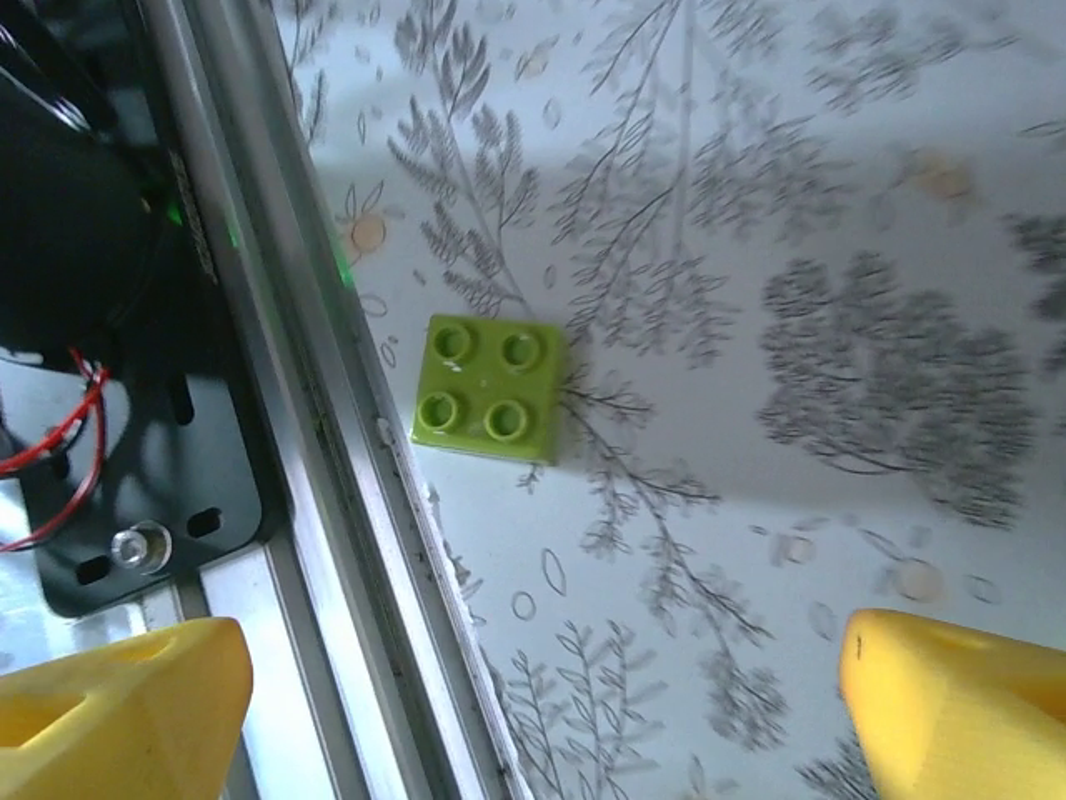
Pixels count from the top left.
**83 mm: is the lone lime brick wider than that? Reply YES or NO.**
NO.

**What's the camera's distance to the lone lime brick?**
152 mm.

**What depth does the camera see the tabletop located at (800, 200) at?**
164 mm.

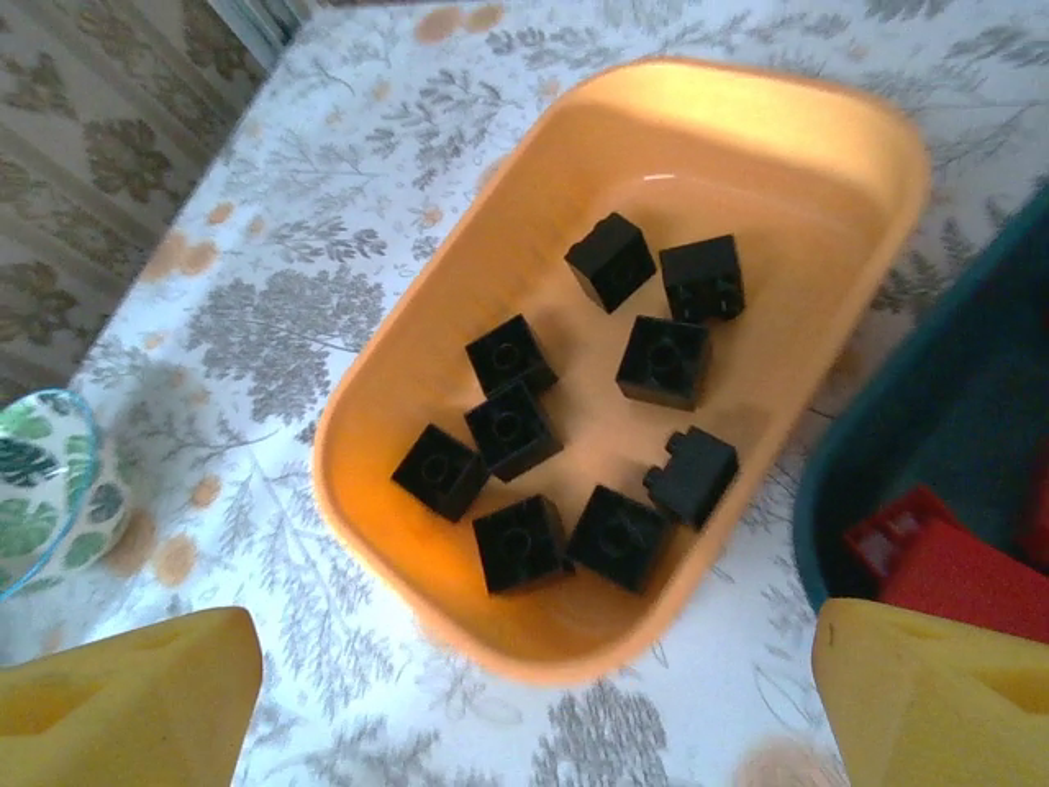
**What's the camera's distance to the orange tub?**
270 mm.

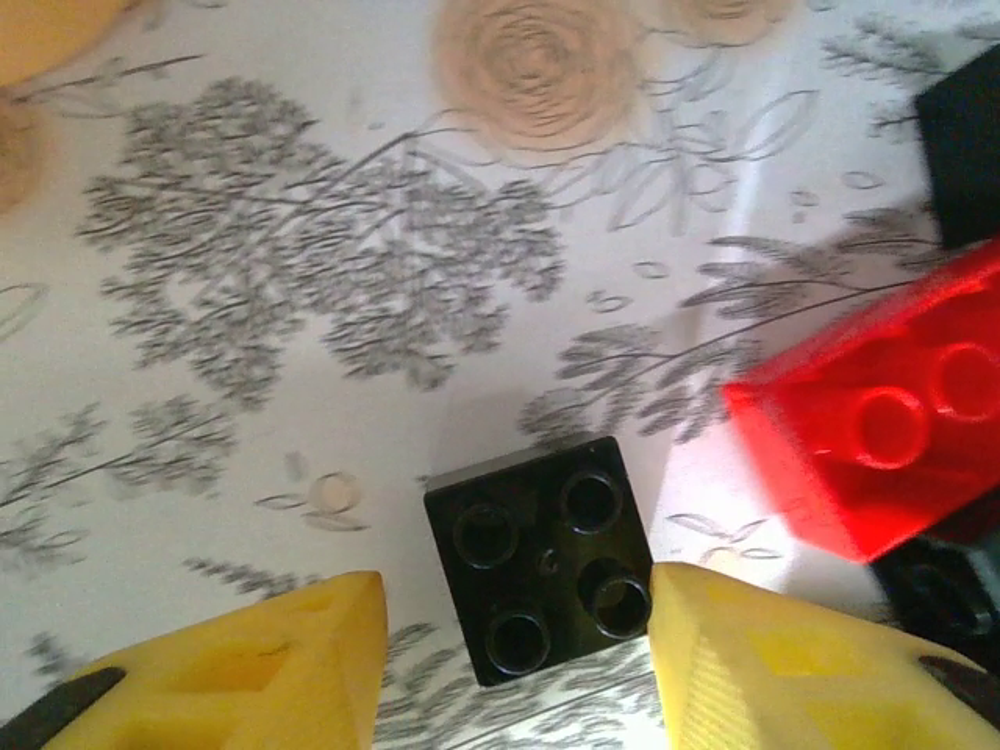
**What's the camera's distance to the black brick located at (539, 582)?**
93 mm.

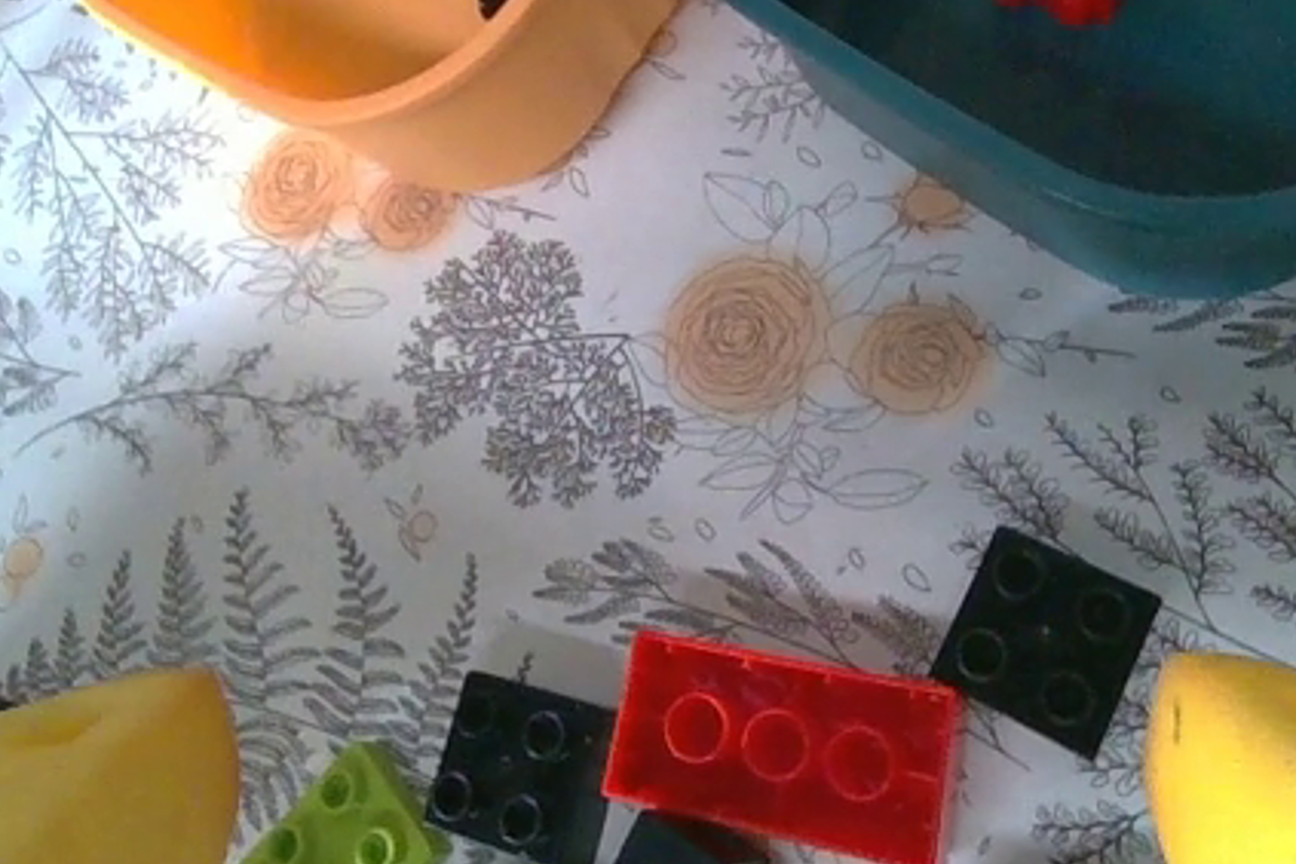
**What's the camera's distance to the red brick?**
223 mm.

